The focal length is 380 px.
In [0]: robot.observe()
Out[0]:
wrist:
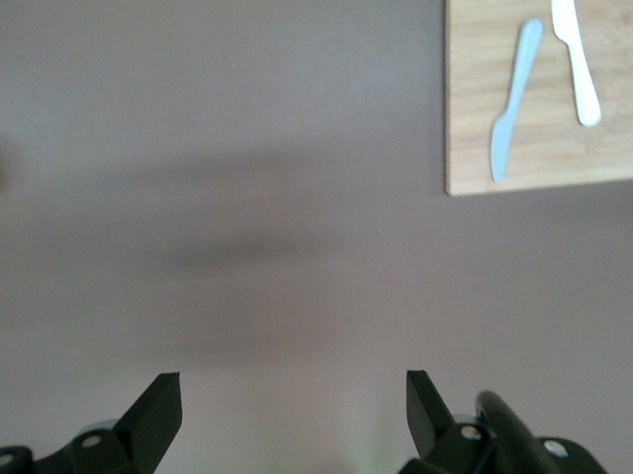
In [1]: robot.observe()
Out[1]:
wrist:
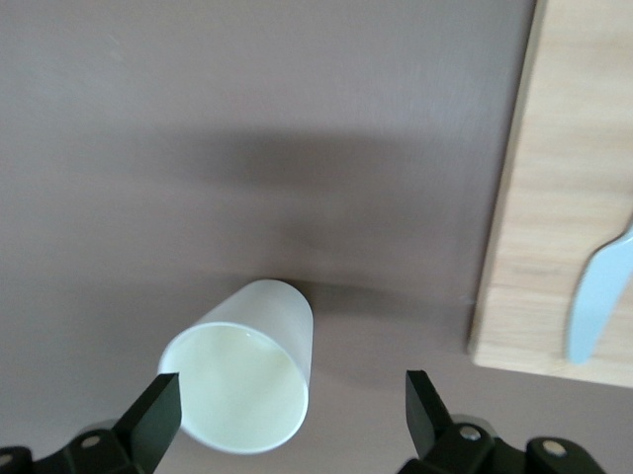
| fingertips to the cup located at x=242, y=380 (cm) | 8 |
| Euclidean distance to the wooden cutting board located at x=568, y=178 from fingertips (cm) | 17 |
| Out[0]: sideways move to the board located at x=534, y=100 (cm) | 26 right |
